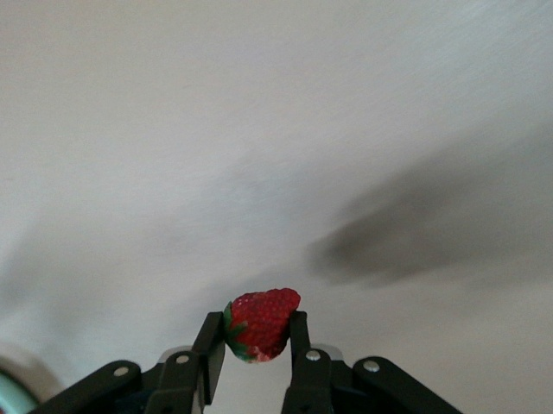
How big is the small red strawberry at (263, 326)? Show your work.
Physical span ≈ 3.0 cm
Edge pixels: (261, 292), (266, 360)
Apparent span = √((266 − 261)² + (360 − 292)²) = 68 px
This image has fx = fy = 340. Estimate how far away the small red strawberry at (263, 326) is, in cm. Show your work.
Distance from the camera = focal length × physical span / apparent span = 340 × 3.0 / 68 = 15.0 cm
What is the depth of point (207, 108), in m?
0.196
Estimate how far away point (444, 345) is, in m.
0.184
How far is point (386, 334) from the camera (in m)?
0.195
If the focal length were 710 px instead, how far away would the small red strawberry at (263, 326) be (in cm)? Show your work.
Distance from the camera = focal length × physical span / apparent span = 710 × 3.0 / 68 = 31.3 cm
